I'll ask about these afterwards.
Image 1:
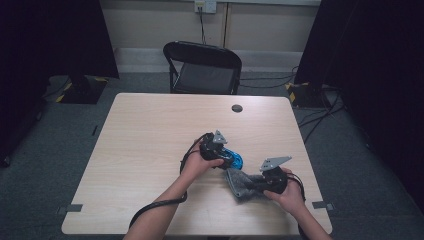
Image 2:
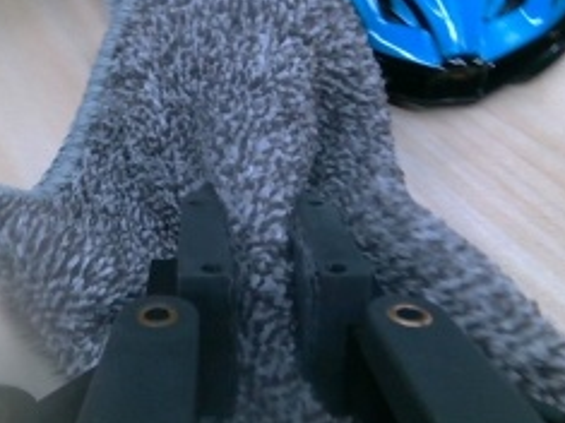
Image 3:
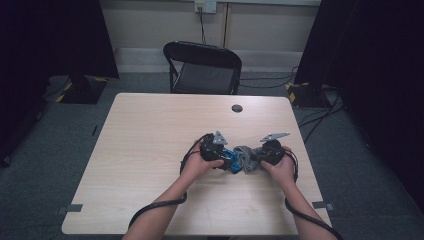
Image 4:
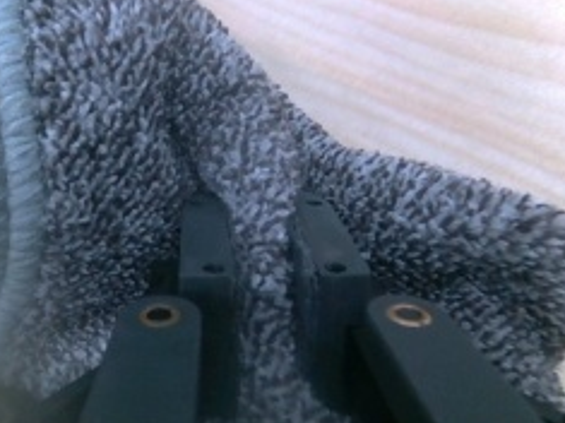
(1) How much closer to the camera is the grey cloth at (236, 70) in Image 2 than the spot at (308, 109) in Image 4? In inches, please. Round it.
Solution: 2
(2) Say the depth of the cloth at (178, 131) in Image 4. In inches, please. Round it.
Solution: 4
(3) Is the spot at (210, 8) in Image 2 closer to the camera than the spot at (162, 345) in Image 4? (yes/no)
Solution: No
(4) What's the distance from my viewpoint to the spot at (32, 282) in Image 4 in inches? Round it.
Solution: 3
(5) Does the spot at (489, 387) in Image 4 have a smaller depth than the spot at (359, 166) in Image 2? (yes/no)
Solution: Yes
